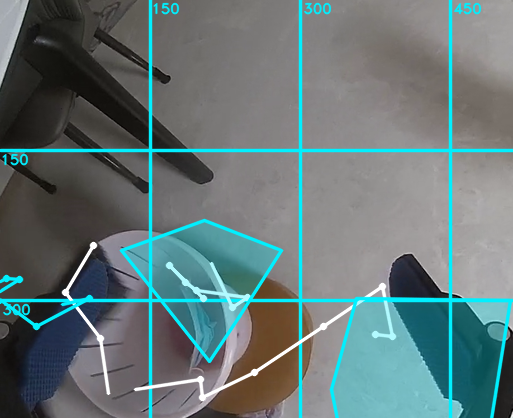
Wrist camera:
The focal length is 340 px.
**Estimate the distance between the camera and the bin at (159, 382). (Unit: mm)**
Around 468mm.

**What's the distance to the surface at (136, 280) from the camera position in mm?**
Around 511mm.

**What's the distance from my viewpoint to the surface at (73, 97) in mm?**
Around 680mm.

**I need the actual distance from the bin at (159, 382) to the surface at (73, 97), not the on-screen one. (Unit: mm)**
Around 620mm.

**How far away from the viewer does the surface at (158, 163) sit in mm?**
Around 1036mm.

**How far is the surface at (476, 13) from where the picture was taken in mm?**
Around 953mm.

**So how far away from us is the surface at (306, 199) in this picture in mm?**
Around 909mm.

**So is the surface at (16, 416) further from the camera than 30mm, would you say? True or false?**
True.

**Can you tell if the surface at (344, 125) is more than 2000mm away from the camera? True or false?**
False.

